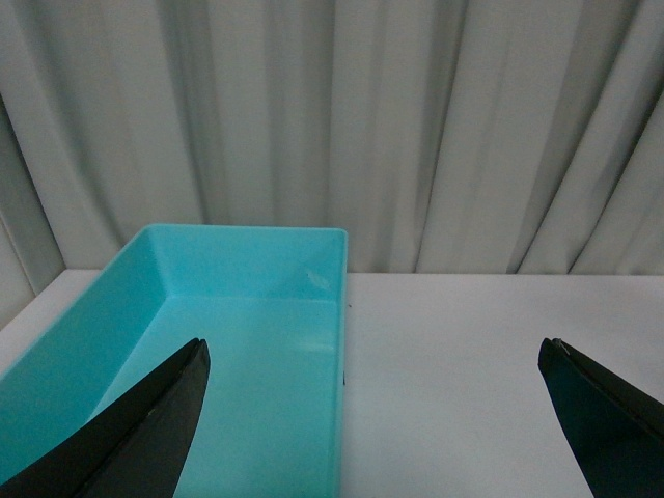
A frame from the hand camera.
If the gripper moves 10 cm in the direction it points, is it still short of the empty turquoise plastic tray at (94, 332), or not?
A. No
B. Yes
=> B
Determine if the empty turquoise plastic tray at (94, 332) is positioned left of the end effector.
A. No
B. Yes
=> B
